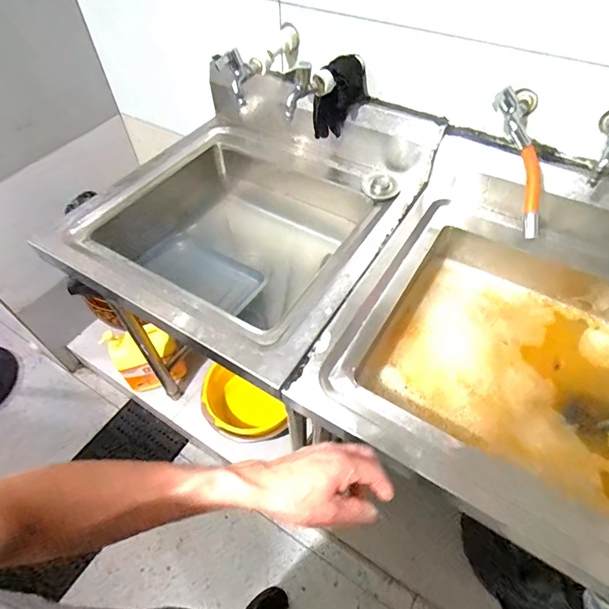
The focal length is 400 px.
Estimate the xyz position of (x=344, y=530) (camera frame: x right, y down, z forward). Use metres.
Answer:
(0.127, 0.710, 1.249)

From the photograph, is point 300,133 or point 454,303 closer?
point 454,303

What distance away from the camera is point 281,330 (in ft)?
2.134

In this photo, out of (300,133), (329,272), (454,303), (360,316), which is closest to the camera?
(360,316)

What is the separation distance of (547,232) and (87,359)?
158.0 centimetres

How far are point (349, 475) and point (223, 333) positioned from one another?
0.321 metres

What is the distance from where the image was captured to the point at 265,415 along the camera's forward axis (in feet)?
4.651

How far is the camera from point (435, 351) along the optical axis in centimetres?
73.8

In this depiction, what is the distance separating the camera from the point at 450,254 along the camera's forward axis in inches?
33.51

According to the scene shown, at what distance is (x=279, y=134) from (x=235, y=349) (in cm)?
67.5

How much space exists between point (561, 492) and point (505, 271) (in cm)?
43.3

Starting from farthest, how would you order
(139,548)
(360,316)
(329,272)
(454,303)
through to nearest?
(139,548) > (454,303) > (329,272) > (360,316)

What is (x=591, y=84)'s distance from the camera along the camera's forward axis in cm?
76.7

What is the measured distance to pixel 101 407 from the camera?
1556 mm

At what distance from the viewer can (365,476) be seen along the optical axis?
1.363 ft

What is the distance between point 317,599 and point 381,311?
1008mm

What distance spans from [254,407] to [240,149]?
86.1 centimetres

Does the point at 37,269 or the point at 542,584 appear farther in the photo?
the point at 37,269

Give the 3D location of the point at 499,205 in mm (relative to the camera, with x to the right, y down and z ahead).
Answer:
(399, -204, 816)

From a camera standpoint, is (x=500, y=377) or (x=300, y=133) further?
(x=300, y=133)

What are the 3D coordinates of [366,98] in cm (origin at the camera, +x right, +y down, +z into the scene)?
(13.2, -43.6, 84.3)

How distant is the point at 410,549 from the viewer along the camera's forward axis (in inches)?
47.46

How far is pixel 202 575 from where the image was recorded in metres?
1.234
